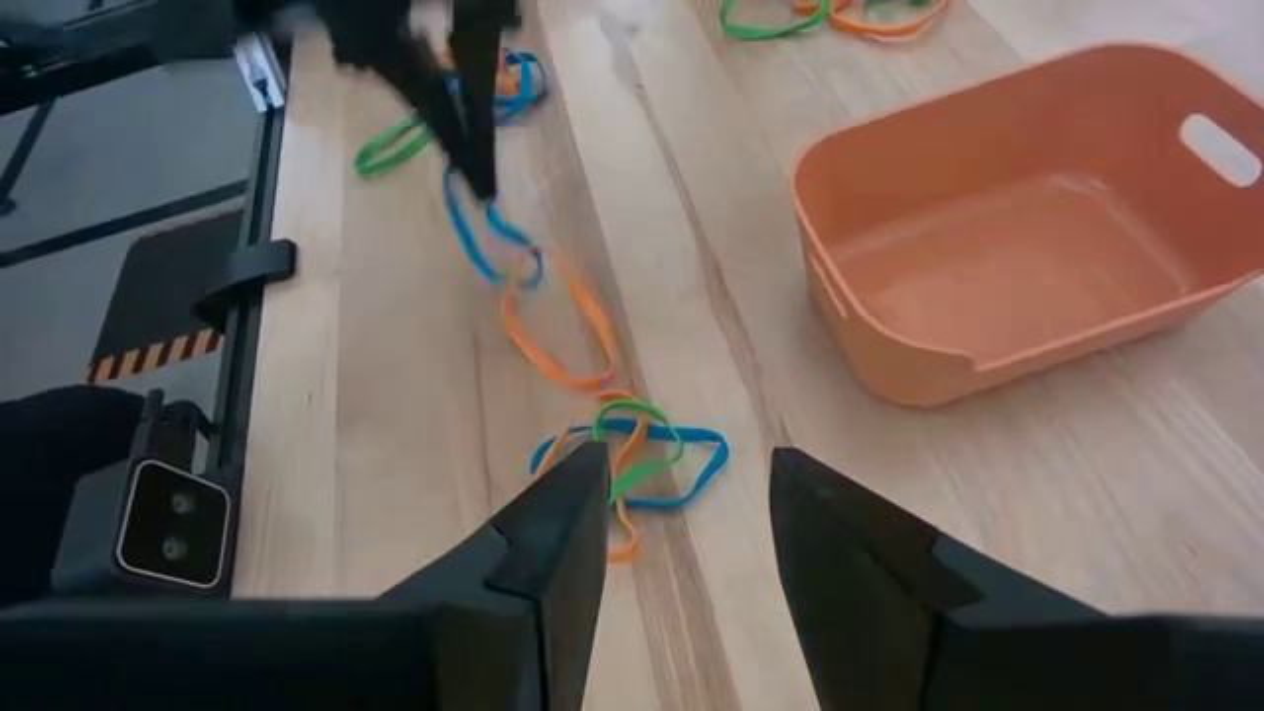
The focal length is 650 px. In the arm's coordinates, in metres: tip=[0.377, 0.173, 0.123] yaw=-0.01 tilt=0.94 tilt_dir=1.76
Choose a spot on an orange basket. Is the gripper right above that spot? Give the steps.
Orange basket: pixel (1029, 230)
Where the gripper would land: (766, 611)
Offset right in the picture ~ 0.126 m
Offset up in the picture ~ 0.149 m
Picture right, in the arm's axes = (cos(yaw), sin(yaw)) = (cos(-0.01), sin(-0.01)) = (1.000, -0.010)
Picture up, in the arm's axes = (-sin(yaw), cos(yaw)) = (0.010, 1.000)
Move = offset right * picture right + offset up * picture up = 0.126 * (1.000, -0.010) + 0.149 * (0.010, 1.000) = (0.127, 0.148) m
New position = tip + move = (0.377, 0.173) + (0.127, 0.148) = (0.504, 0.321) m
Length of the move = sqrt(0.127**2 + 0.148**2) = 0.195 m
Lined up (within 0.02 m)? 0.195 >= 0.02, so no
